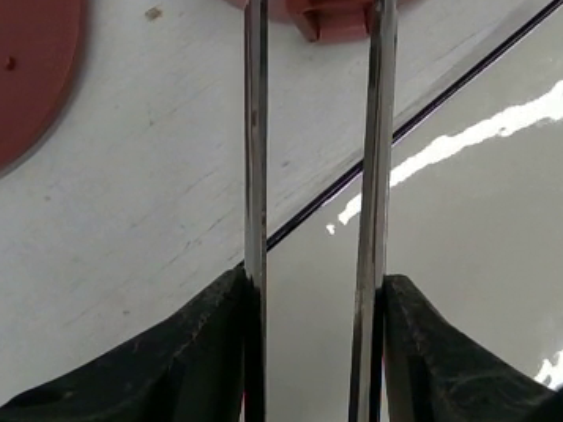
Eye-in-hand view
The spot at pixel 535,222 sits 21.5 centimeters from the camera.
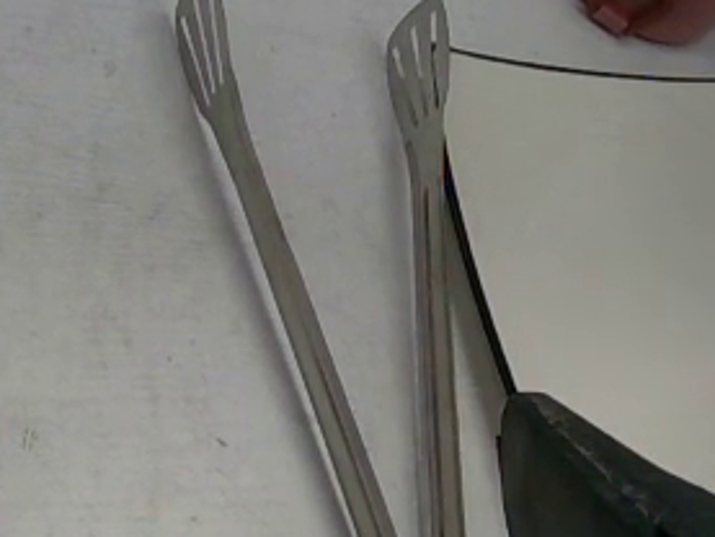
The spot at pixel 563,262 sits 45.1 centimeters from the camera.
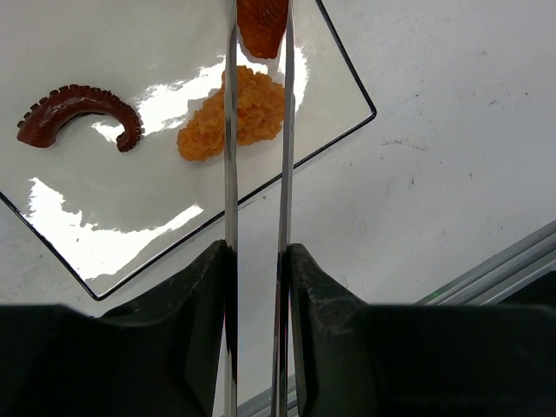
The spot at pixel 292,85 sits 20.2 centimeters from the camera.
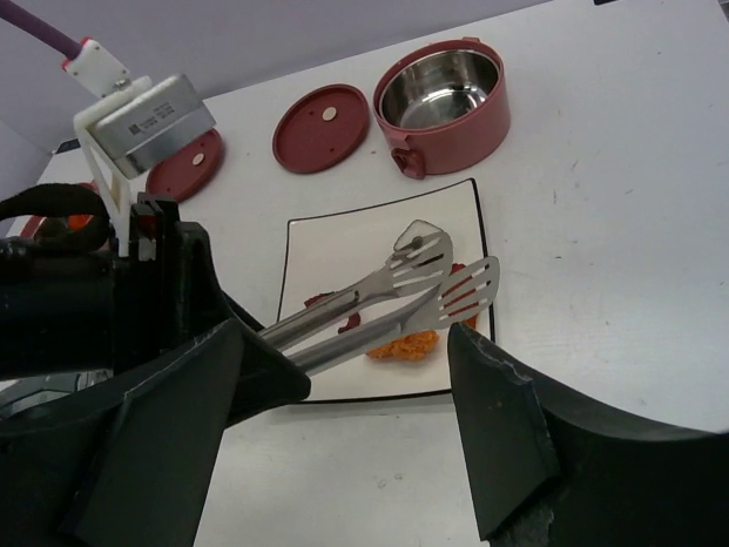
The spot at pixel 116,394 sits 8.5 centimeters from the camera.
